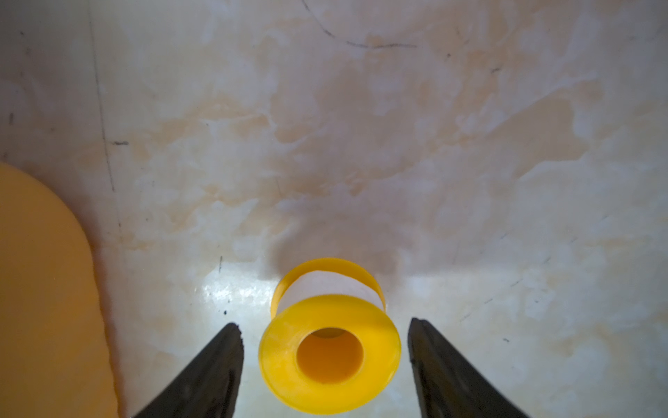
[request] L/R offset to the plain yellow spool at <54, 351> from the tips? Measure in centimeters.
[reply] It comes to 10.1cm left.
